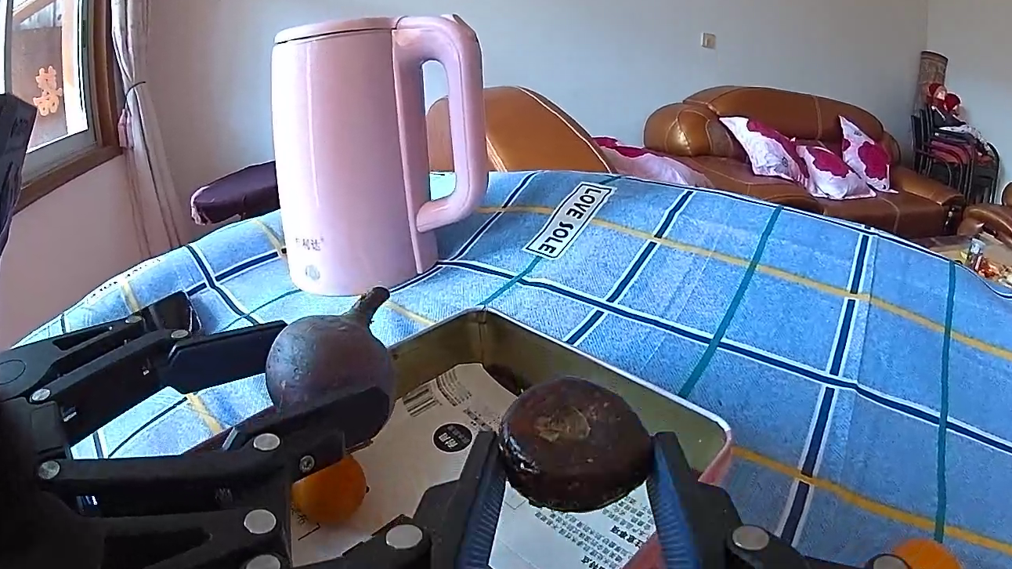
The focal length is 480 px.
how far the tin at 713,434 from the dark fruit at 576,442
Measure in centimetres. They're about 8.6 centimetres apart.
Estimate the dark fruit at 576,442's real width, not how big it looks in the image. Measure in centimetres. Somewhere near 3.5 centimetres.
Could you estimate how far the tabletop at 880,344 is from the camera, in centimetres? Roughly 26.3 centimetres from the viewpoint.
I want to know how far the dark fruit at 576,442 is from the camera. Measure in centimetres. Close to 10.7 centimetres.
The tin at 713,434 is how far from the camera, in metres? The tin at 713,434 sits about 0.174 metres away.
